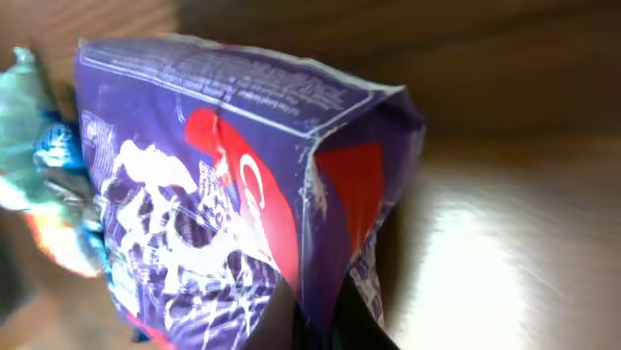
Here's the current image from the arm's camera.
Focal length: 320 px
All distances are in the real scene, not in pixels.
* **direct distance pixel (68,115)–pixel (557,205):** 29.5 centimeters
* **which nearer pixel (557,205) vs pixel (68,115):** pixel (557,205)
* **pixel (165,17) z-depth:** 14.9 centimeters
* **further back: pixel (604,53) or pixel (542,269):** pixel (542,269)
